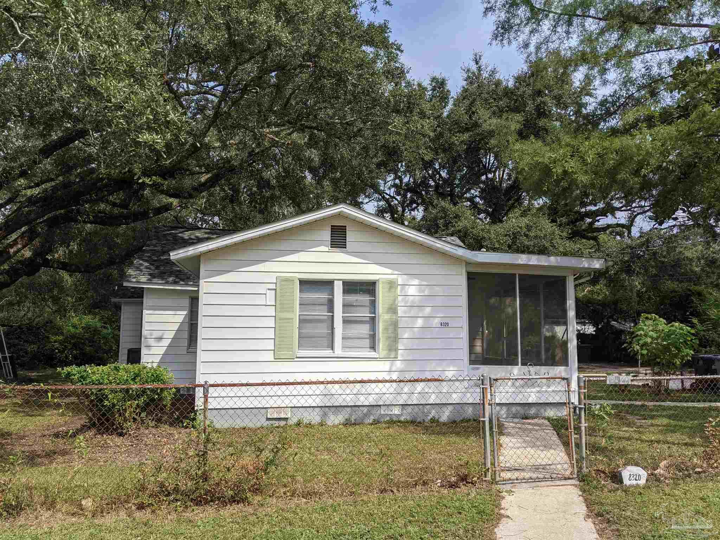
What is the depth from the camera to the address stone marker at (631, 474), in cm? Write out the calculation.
Opposite edges: (619, 475), (647, 475)
Physical span across the line of sight ≈ 29.9 cm
Apparent span = 647 − 619 = 28 px
Focal length ≈ 560 px
Depth = focal length × physical span / apparent span = 560 × 29.9 / 28 = 598.0 cm
